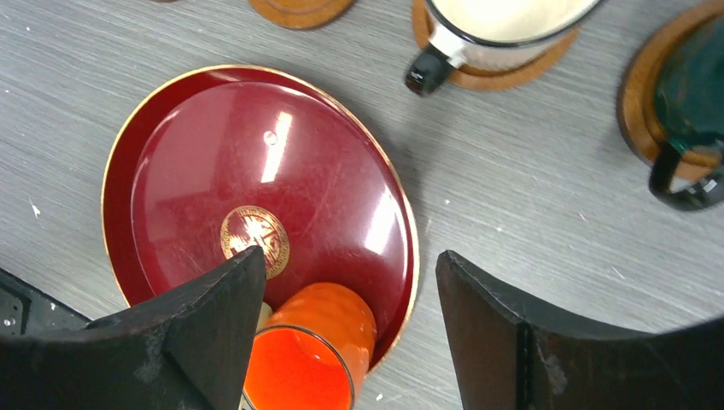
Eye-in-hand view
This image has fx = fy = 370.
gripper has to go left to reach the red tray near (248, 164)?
Yep
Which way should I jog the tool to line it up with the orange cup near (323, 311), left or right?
left
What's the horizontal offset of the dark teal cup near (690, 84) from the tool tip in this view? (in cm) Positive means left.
-17.4
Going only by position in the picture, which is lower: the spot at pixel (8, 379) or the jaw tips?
The spot at pixel (8, 379)
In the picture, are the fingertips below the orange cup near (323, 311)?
Nope
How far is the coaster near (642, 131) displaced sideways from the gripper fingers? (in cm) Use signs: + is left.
-18.3
